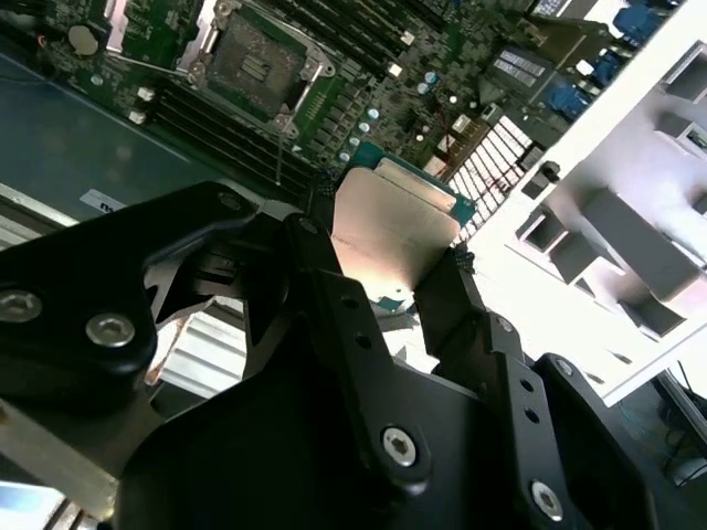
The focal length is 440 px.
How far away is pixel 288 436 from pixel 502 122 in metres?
0.285

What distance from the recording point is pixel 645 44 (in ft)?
0.581

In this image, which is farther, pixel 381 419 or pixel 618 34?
pixel 618 34

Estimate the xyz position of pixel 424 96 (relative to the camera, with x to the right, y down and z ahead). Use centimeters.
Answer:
(5.5, -12.6, 33.1)

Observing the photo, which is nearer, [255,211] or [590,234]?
[255,211]

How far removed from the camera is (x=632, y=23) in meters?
0.201

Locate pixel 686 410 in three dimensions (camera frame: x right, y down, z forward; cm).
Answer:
(89.9, 39.5, 116.3)

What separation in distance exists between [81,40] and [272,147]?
15.3 cm

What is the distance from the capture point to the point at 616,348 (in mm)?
491

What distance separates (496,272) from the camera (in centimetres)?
44.1

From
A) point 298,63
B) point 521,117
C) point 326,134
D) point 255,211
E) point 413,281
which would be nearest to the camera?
point 255,211

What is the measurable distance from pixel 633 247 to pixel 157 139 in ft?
1.240

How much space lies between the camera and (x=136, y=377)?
0.063 meters

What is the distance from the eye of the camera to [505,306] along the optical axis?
46.2 centimetres

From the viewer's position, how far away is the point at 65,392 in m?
0.059

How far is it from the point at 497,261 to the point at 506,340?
1.114 feet

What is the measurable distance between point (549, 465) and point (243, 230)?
79mm

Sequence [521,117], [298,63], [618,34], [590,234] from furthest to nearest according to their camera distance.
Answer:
1. [590,234]
2. [298,63]
3. [521,117]
4. [618,34]

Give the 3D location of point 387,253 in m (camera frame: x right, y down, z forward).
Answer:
(0.012, -0.003, 0.148)

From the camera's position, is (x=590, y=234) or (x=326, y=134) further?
(x=590, y=234)

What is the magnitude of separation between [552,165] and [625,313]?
34.0 cm

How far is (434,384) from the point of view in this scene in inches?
3.44

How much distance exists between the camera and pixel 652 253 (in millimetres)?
306
